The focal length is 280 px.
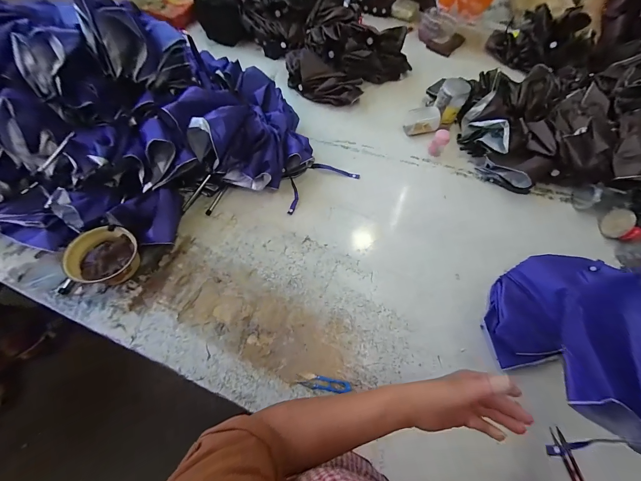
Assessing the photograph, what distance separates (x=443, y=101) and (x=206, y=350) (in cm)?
104.6

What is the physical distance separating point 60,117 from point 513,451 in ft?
4.21

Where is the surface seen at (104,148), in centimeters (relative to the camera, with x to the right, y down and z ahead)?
(-48.5, -20.5, 62.2)

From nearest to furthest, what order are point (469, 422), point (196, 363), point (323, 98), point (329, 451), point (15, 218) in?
point (329, 451) → point (469, 422) → point (196, 363) → point (15, 218) → point (323, 98)

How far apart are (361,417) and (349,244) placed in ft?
1.54

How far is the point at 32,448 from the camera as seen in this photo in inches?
46.42

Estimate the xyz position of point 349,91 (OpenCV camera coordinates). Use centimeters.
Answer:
(10.7, -53.9, 100.4)

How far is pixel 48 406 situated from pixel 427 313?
1616 mm

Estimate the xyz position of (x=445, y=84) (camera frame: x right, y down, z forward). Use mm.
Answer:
(429, -535, 951)

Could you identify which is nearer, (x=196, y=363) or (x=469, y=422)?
(x=469, y=422)

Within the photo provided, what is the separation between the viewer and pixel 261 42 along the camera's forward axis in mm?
1165

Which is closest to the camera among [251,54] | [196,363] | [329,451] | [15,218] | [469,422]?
[329,451]

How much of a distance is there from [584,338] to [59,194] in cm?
102.7

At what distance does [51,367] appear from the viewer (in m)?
1.17

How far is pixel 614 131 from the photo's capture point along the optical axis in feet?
2.79

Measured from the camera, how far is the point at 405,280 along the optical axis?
2.368 feet

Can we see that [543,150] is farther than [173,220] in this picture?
Yes

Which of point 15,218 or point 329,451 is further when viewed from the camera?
point 15,218

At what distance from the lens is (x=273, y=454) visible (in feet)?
0.97

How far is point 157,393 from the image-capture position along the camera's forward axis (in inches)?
57.70

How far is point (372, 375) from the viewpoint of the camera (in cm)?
60.1

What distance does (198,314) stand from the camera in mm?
645

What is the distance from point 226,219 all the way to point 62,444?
49.17 inches
